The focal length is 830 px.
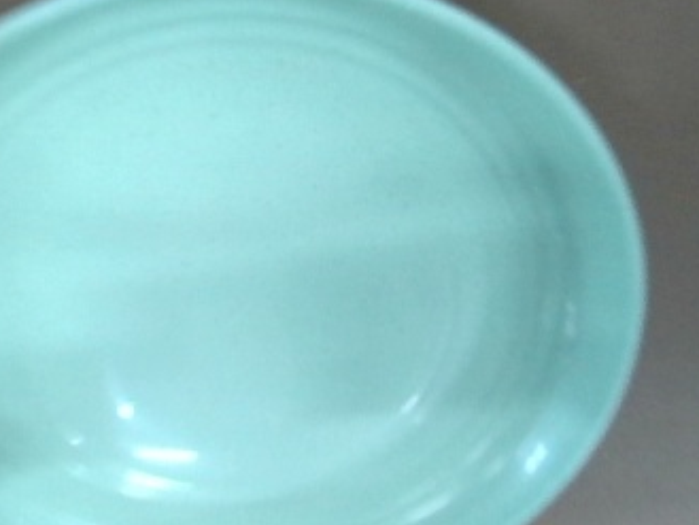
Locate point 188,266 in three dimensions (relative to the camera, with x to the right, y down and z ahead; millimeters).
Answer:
(-40, 1, 201)

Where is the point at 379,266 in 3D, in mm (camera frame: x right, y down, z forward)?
(7, 1, 209)

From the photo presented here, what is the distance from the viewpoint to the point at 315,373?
22.3 centimetres

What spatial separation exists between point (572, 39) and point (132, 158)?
101 millimetres

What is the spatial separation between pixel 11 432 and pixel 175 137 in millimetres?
97

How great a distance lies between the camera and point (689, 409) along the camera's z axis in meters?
0.255

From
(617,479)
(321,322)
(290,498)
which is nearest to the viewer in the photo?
(321,322)

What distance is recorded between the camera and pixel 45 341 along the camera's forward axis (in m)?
0.204

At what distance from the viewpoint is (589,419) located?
0.221 metres

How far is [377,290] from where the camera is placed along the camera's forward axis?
213mm

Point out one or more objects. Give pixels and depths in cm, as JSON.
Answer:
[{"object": "green plate", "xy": [209, 236], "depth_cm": 19.8}]

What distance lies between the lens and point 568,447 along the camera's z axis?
0.746 feet

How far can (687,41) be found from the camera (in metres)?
0.196

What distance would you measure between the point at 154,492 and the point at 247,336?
0.202 feet

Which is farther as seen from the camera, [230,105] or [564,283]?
[564,283]

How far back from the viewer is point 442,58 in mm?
174

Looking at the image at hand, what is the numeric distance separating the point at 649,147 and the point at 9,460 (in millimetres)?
186

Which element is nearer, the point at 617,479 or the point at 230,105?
the point at 230,105
